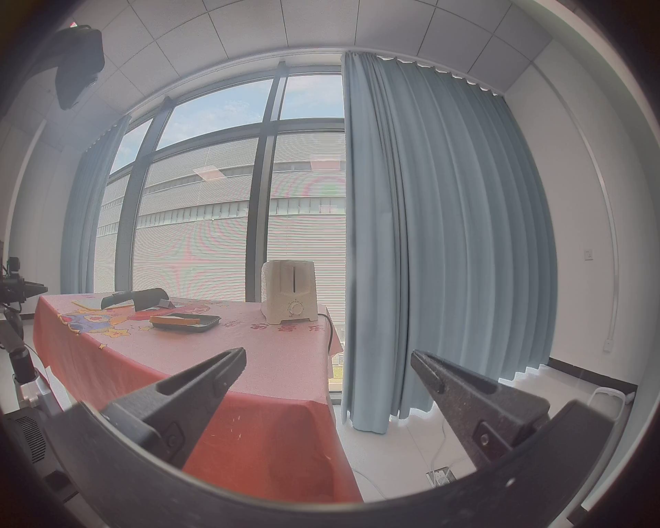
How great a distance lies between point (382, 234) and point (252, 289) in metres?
0.785

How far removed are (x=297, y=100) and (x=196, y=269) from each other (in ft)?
5.309

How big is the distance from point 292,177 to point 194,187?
0.833 metres

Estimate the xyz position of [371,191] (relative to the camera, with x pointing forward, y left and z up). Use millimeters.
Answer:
(841, -210, 360)

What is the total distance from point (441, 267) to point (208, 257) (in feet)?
4.891

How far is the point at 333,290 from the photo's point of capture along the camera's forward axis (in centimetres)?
111.0

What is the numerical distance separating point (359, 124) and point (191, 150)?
145.6 cm

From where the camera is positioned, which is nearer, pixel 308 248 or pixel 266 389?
pixel 266 389

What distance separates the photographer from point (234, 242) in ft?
3.671

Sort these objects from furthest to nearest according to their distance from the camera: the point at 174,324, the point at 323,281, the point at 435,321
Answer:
the point at 323,281 > the point at 435,321 > the point at 174,324

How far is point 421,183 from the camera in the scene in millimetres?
926

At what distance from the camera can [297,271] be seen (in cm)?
45.3

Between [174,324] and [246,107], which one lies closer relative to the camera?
[174,324]

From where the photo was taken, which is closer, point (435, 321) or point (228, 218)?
point (435, 321)

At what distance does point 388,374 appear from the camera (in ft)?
2.528

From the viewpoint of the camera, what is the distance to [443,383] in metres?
0.065

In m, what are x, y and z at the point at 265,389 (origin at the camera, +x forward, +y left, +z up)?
(0.161, 0.069, -0.135)

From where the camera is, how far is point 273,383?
0.573 ft

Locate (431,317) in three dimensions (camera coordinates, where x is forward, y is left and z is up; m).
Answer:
(0.881, -0.562, -0.299)

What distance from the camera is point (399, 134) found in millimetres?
915

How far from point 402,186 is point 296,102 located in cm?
120.8

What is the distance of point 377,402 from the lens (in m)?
0.767

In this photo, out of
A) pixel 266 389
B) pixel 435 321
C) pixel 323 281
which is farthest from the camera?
pixel 323 281
